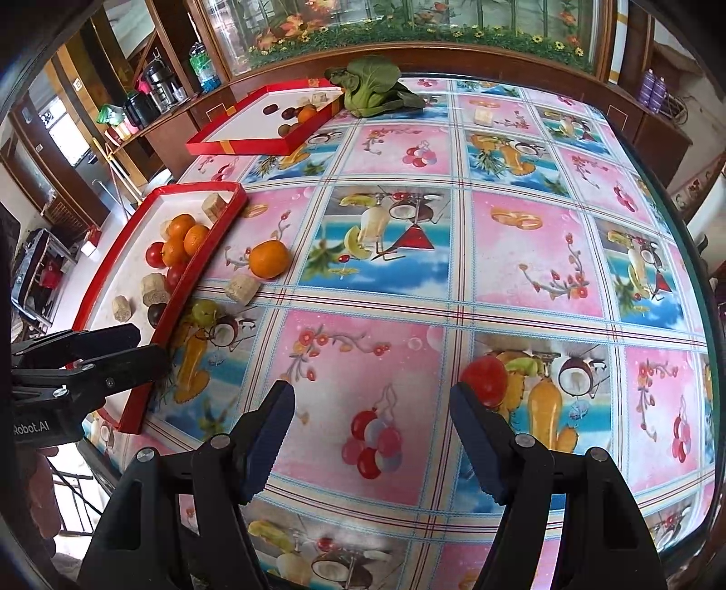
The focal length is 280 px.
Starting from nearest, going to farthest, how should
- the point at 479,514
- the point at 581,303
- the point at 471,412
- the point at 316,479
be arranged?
the point at 471,412
the point at 479,514
the point at 316,479
the point at 581,303

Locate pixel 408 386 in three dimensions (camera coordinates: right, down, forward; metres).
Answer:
(0.025, 0.050, 0.182)

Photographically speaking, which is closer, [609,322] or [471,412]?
[471,412]

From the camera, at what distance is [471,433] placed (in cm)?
8.7

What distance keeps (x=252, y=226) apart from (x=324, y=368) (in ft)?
0.606

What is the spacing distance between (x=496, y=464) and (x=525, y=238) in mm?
218

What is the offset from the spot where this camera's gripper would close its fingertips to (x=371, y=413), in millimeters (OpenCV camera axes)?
(0, 31, 48)

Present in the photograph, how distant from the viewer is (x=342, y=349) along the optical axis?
201mm

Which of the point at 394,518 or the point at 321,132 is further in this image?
the point at 321,132

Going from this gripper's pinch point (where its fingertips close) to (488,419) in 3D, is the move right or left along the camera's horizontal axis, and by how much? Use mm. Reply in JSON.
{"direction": "right", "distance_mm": 40}

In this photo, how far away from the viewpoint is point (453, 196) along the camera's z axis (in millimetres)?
252

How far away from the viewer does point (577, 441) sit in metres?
0.142

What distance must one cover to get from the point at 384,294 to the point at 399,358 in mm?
53

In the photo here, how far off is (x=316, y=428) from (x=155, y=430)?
167mm

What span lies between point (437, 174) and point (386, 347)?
0.650ft

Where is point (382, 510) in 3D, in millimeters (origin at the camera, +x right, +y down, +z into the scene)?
(8, 125, 144)

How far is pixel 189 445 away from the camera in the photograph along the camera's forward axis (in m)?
0.178

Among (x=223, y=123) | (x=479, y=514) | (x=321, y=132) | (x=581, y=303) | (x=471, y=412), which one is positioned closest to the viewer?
(x=471, y=412)

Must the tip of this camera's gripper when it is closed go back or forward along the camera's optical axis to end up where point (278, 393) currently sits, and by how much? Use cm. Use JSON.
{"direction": "back", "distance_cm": 2.7}

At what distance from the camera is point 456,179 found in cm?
26.3

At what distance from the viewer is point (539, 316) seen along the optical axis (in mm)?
189

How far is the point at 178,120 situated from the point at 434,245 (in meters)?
1.561

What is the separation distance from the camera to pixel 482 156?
28.0cm

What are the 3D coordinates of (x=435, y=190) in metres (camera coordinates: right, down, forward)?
(0.066, -0.123, 0.259)

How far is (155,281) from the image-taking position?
224mm

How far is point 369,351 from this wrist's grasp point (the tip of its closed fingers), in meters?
0.069

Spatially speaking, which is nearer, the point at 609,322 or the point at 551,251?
the point at 609,322
